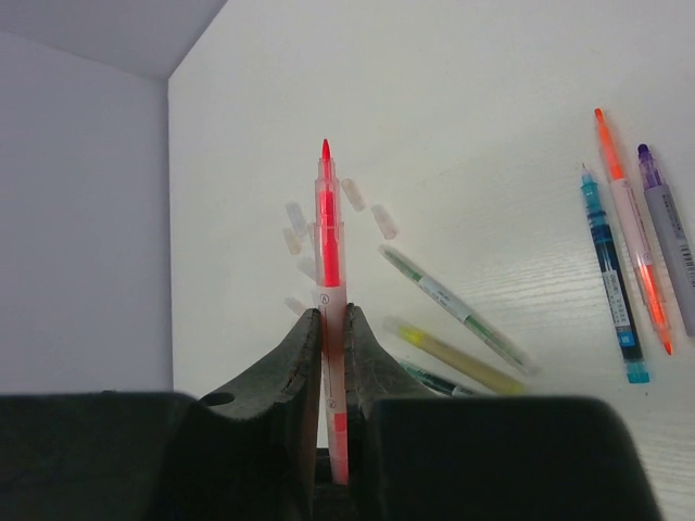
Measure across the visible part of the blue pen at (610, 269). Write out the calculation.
Real span ≈ 11.8 cm
Endpoints: (584, 168), (639, 382)
Span in the image = √((639 − 584)² + (382 − 168)²) = 221 px
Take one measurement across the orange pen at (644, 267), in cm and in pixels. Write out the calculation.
Real span ≈ 13.6 cm
Endpoints: (598, 108), (669, 354)
Span in the image = √((669 − 598)² + (354 − 108)²) = 256 px
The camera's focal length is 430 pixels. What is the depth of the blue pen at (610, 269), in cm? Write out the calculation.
Depth = focal length × real span ÷ span in the image = 430 × 11.8 ÷ 221 = 23.0 cm
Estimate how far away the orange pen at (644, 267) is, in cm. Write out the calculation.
Depth = focal length × real span ÷ span in the image = 430 × 13.6 ÷ 256 = 22.8 cm
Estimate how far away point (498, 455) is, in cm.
3.2
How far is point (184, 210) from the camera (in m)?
0.702
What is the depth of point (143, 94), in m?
0.776
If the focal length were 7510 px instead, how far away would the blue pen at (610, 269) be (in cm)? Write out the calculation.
Depth = focal length × real span ÷ span in the image = 7510 × 11.8 ÷ 221 = 401.0 cm
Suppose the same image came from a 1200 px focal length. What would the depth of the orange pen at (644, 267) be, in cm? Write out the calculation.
Depth = focal length × real span ÷ span in the image = 1200 × 13.6 ÷ 256 = 63.8 cm
